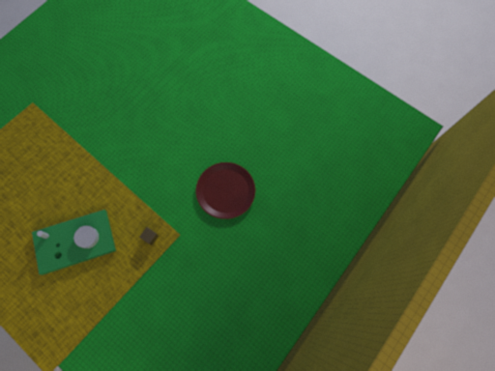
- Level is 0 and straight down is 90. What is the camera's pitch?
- 72°
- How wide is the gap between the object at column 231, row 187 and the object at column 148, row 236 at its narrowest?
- 11.0 cm
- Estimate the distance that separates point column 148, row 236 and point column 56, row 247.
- 19.4 cm
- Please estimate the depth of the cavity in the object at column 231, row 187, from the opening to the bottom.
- 0.7 cm
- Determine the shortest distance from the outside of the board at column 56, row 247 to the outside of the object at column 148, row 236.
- 5.8 cm
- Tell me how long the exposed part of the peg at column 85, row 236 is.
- 1.6 cm
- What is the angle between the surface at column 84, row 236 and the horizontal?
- 0°
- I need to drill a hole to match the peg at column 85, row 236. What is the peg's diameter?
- 4.5 cm
